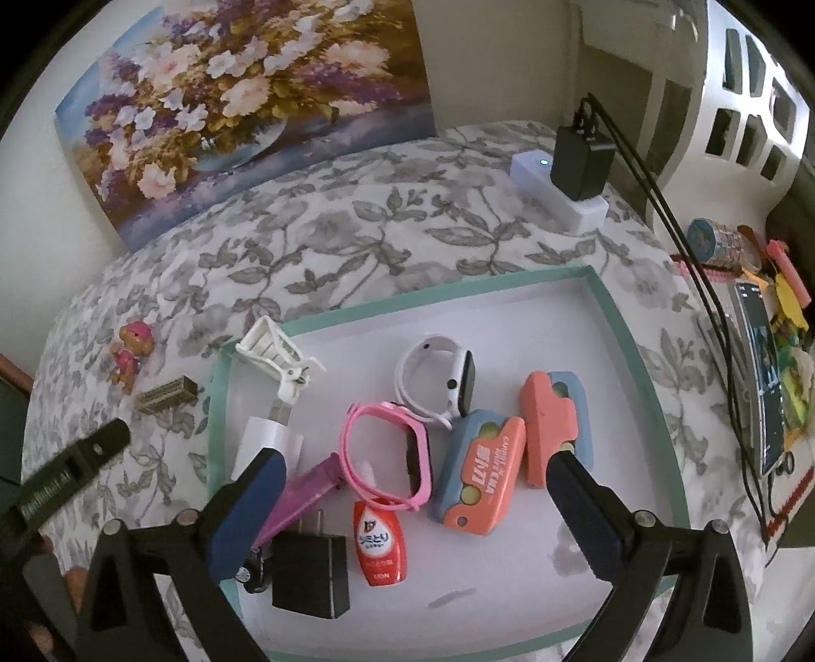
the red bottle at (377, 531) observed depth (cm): 15.5
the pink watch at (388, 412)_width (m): 0.049
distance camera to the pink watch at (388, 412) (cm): 17.9
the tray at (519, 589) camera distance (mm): 144
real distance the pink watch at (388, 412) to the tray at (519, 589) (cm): 13.8
